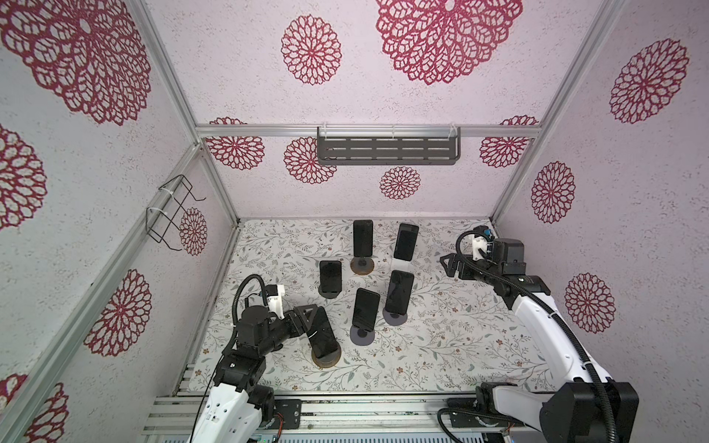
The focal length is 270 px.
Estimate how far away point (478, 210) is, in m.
1.26
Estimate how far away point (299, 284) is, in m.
1.03
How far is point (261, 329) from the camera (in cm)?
59.5
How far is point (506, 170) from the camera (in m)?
1.10
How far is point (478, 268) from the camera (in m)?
0.61
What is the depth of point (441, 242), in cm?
115.8
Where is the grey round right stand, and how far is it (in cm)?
(393, 318), 93.7 cm
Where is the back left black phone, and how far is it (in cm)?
(363, 233), 97.6 cm
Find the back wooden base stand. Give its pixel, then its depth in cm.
(360, 265), 107.4 cm
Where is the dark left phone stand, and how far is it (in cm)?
(326, 291), 96.1 cm
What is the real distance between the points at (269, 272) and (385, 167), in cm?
61.1
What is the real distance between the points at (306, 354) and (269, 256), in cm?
42.8
